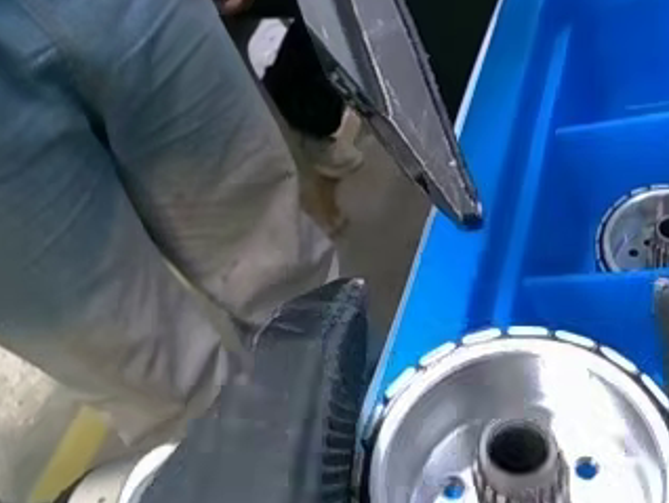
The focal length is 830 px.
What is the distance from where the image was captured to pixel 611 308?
0.588ft

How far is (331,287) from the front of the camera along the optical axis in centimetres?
9.6

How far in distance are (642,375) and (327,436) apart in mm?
32

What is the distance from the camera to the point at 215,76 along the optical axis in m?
0.79

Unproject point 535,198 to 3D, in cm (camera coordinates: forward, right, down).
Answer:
(19.9, 4.9, -1.3)

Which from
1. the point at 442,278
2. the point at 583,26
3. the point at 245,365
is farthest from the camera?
the point at 583,26

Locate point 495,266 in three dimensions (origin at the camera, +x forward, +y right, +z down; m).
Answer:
(0.179, 0.035, 0.003)

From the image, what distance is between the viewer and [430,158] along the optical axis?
12.4cm

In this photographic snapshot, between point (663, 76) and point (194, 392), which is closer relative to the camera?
point (663, 76)

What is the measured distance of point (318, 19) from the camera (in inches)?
5.34

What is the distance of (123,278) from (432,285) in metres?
0.63

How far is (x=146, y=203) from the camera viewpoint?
82.0 centimetres

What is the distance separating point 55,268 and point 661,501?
2.223ft

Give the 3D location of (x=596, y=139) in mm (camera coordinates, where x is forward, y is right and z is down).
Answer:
(212, 69, -29)

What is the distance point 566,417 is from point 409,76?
2.54 inches

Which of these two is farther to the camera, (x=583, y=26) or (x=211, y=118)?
(x=211, y=118)

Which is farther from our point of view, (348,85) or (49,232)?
(49,232)

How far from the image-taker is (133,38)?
69.7cm

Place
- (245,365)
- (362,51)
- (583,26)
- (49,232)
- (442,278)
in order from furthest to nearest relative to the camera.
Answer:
1. (49,232)
2. (583,26)
3. (442,278)
4. (362,51)
5. (245,365)

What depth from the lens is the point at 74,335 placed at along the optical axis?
748 mm

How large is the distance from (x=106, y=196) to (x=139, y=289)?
97 mm

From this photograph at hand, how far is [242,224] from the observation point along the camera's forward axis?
2.856 feet

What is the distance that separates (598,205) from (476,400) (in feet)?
0.50
